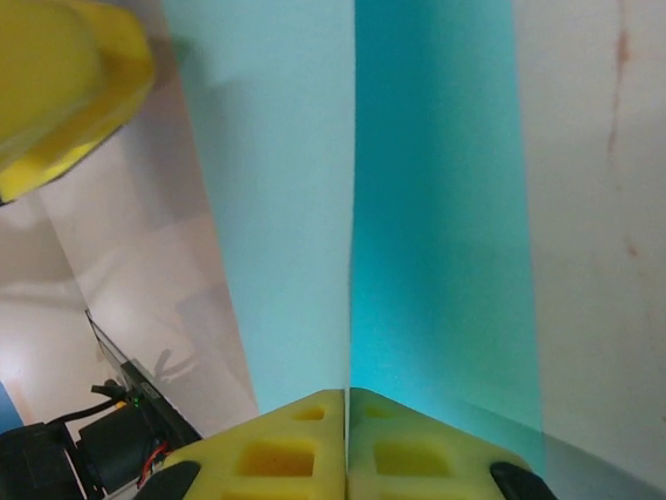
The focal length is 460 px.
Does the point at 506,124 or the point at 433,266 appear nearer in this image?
the point at 506,124

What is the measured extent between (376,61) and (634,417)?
0.066 m

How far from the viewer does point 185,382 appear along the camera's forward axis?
11.93 inches

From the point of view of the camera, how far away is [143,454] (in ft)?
1.300

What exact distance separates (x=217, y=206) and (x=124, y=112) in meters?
0.043

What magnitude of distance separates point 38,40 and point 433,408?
10.4cm

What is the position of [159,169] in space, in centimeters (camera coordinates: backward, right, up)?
(-18.3, -6.9, 3.2)

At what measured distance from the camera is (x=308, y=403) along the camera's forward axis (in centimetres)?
8.3

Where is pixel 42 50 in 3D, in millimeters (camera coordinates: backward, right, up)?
(-81, -51, 35)

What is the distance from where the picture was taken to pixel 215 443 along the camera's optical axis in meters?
0.070

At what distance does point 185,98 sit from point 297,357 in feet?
0.285

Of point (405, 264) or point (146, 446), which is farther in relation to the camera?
point (146, 446)

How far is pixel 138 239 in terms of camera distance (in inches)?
10.07

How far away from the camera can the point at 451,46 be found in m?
0.064

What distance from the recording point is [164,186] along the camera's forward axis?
0.187 metres

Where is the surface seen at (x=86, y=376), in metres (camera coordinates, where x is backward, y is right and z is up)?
(-0.679, -0.364, -0.187)

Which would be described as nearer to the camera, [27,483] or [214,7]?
[214,7]

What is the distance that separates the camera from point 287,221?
11.9 cm

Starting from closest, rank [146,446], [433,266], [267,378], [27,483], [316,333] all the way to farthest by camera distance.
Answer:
[433,266], [316,333], [267,378], [27,483], [146,446]

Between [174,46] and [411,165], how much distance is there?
0.091 meters

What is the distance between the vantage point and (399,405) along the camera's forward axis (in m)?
0.082

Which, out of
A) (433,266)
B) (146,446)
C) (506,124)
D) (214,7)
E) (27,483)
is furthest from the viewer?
(146,446)
